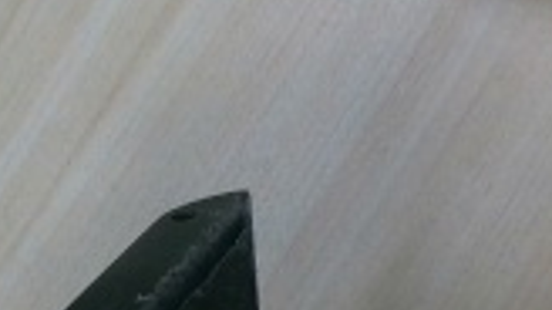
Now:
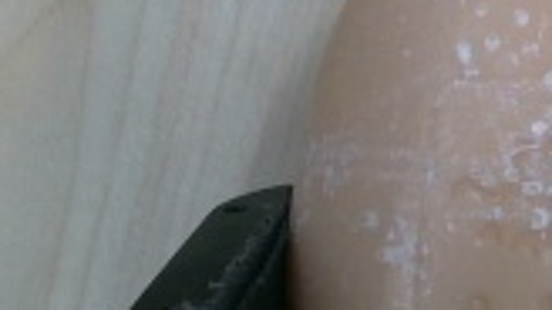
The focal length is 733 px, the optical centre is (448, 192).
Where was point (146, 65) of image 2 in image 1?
out of view
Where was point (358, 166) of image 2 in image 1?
out of view
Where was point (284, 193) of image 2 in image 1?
on the gripper
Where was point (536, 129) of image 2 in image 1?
out of view
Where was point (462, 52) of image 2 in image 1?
out of view
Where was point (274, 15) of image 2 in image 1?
out of view
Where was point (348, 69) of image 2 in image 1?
out of view
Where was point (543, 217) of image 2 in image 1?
out of view
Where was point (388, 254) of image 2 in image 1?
out of view
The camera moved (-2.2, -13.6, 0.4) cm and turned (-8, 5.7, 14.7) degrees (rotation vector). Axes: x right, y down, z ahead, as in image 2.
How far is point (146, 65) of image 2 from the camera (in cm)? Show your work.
Same point in image 1: out of view, so can't triangulate
Estimated depth ≈ 12.8 cm
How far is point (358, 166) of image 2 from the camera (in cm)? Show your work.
Same point in image 1: out of view, so can't triangulate
Estimated depth ≈ 7.9 cm
